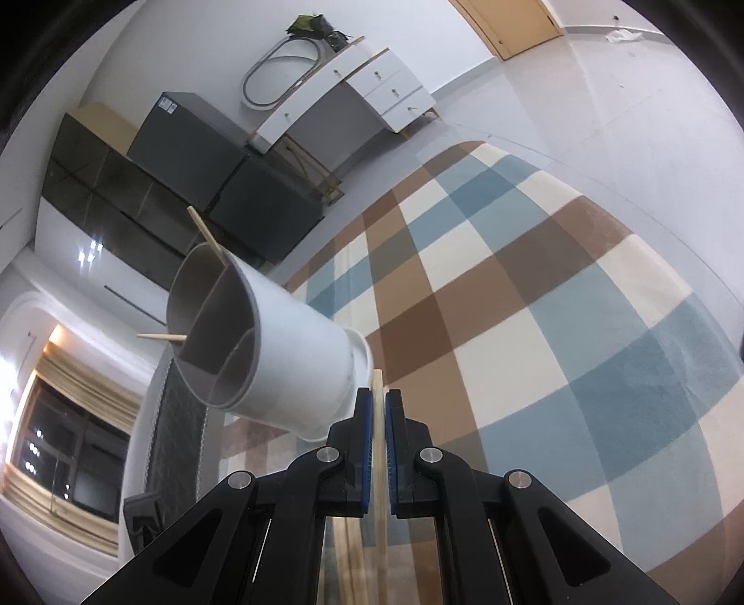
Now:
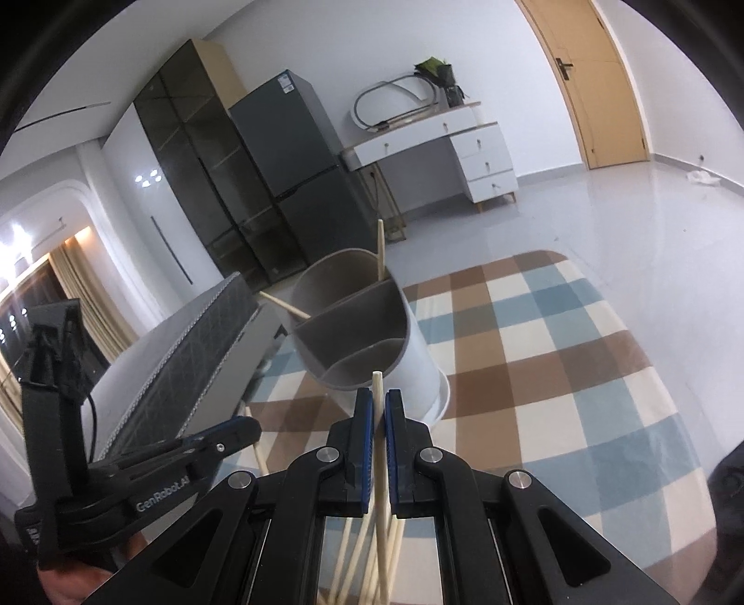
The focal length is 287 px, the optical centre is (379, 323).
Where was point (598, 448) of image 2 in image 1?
[584, 381]
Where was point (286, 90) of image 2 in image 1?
[170, 110]
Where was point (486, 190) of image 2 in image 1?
[403, 116]
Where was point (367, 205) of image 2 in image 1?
[294, 178]
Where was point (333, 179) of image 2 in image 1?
[249, 169]
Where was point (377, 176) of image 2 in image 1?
[294, 147]
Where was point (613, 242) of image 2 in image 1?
[550, 119]
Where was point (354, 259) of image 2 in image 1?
[201, 257]
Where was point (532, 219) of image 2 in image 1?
[459, 126]
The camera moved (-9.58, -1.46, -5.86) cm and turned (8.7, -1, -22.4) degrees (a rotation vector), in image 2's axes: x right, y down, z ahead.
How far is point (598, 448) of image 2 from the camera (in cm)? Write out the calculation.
Same point in image 1: (584, 381)
Lens distortion: too large to triangulate
Depth ≈ 17.8 cm
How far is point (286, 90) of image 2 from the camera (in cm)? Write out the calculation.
Same point in image 1: (170, 110)
Lens distortion: too large to triangulate
Depth ≈ 123.4 cm
